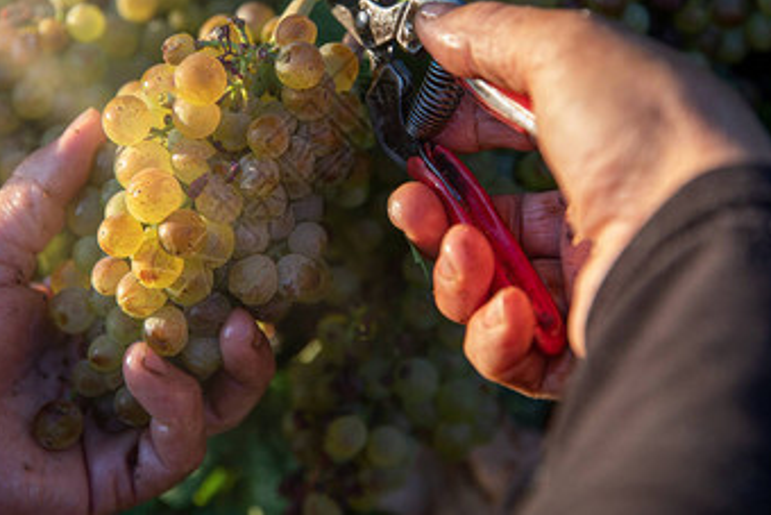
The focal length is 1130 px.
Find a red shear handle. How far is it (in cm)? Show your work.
Pixel: (497, 234)
Edge pixels: (425, 146), (563, 348)
Span in the image = sqrt((563 - 425)**2 + (348 - 146)**2) = 245 px
Physical span ~ 9.1 cm
Depth = focal length * physical span / span in the image = 1130 * 9.1 / 245 = 42.0 cm
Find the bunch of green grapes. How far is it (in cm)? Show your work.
Pixel: (212, 203)
Edge pixels: (66, 443), (311, 21)
Span in the image = sqrt((311 - 66)**2 + (443 - 21)**2) = 488 px
Physical span ~ 18.1 cm
Depth = focal length * physical span / span in the image = 1130 * 18.1 / 488 = 41.9 cm
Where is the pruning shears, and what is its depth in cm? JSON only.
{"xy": [429, 116], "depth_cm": 41.9}
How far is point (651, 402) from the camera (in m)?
0.30
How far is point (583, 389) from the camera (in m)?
0.32
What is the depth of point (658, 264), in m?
0.33
